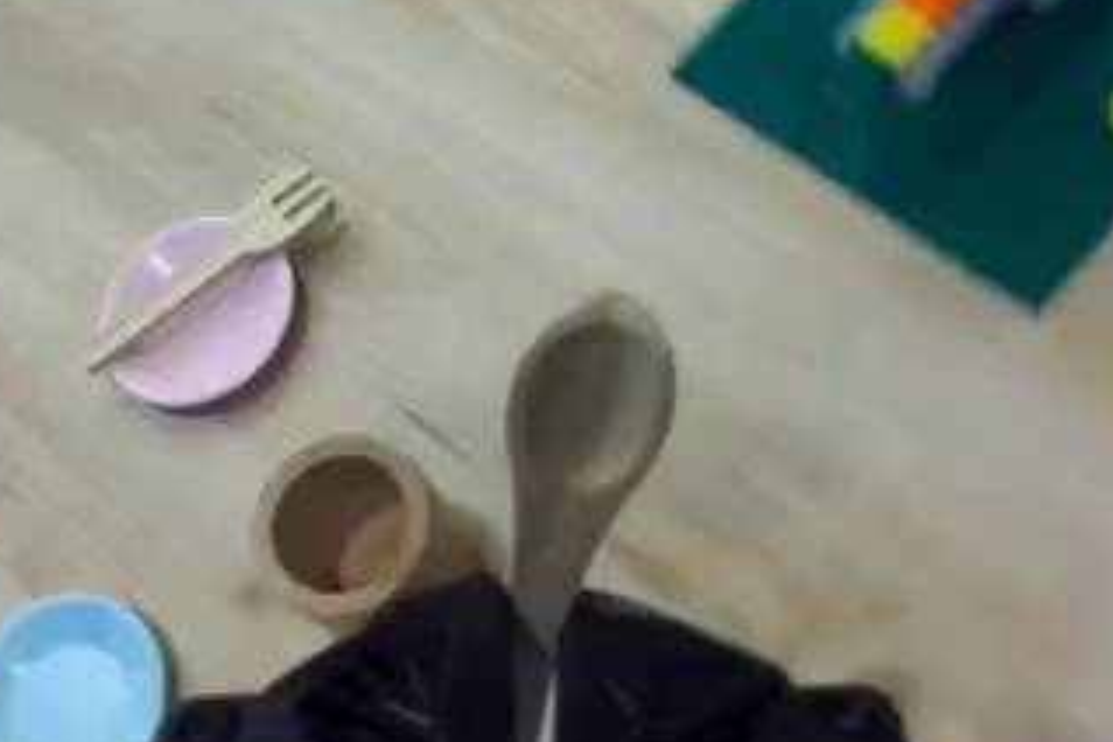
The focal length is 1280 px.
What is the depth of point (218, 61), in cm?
53.2
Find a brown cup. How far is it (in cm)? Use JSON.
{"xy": [362, 537], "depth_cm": 42.9}
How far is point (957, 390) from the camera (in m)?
0.413
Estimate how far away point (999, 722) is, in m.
0.379
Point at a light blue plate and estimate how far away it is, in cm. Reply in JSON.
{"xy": [68, 684], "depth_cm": 44.9}
